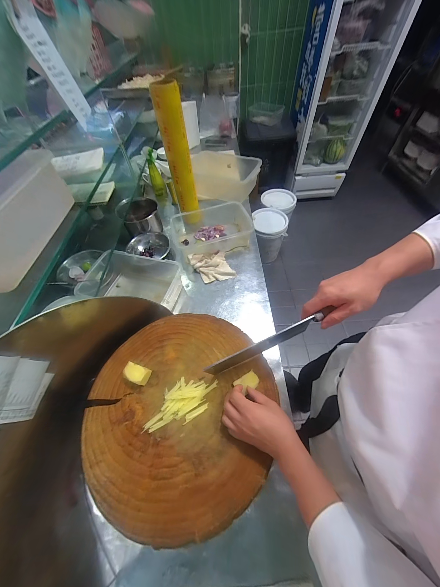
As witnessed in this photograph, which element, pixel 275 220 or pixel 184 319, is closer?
pixel 184 319

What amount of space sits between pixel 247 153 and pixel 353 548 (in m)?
2.27

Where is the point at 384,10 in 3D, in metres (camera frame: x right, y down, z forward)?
(0.928, -1.603, 1.111)

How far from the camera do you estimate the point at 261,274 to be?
74.7 centimetres

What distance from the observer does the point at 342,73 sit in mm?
1389

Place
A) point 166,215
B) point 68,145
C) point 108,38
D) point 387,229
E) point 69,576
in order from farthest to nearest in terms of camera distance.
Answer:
point 387,229
point 108,38
point 166,215
point 68,145
point 69,576

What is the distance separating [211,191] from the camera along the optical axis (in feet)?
3.20

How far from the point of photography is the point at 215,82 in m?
1.56

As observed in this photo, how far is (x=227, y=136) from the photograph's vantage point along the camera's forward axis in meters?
1.46

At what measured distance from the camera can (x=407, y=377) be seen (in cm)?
22.9

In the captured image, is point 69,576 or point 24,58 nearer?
point 69,576

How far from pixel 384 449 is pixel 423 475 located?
45mm

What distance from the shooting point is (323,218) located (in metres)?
2.12

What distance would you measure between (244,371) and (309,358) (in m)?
0.99

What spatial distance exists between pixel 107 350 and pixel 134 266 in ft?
1.10

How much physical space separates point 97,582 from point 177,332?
1.519 feet

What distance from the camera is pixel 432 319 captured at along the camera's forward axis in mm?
229

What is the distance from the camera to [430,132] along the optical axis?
64.46 inches

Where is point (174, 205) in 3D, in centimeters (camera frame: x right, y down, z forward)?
(-23.9, -46.0, 102.4)

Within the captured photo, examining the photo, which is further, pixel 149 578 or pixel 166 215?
pixel 166 215

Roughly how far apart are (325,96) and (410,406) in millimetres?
2158

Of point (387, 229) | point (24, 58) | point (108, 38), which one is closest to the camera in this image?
point (24, 58)

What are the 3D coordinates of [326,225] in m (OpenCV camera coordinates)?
(1.160, -0.739, 2.146)
